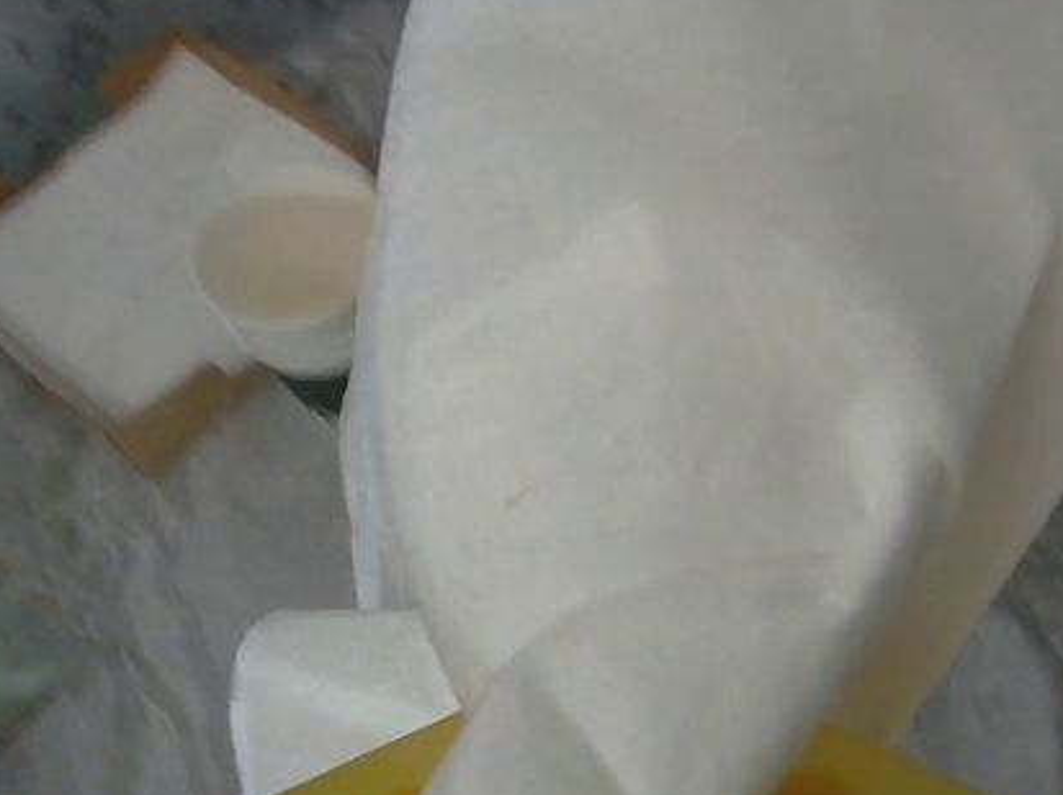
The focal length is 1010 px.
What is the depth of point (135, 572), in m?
0.519
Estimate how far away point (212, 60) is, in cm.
64.1
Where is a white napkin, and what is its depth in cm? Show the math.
Pixel: (73, 274)
Edge pixels: (21, 359), (307, 131)
Size in the image = √((307 − 21)² + (359 − 131)²) = 366 px
Physical size ≈ 20.8 cm
Depth = focal length × physical size ÷ size in the image = 1010 × 20.8 ÷ 366 = 57.4 cm
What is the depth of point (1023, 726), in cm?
47.2
